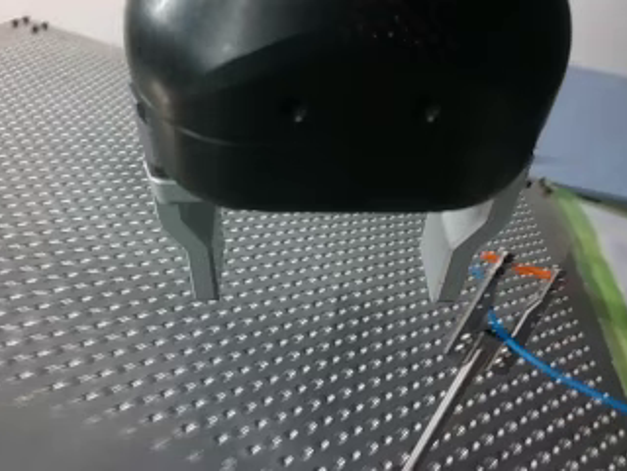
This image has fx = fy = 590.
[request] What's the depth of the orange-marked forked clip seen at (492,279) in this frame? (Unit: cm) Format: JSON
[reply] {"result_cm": 27.3}
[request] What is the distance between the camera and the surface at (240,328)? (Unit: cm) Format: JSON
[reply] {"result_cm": 42.7}
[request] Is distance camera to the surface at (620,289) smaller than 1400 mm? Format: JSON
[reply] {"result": true}
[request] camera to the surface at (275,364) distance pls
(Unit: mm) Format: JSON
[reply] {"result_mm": 405}
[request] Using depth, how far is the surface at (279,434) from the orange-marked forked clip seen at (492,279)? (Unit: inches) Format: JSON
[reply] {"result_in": 6.5}
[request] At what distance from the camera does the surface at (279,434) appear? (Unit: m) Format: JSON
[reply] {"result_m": 0.356}
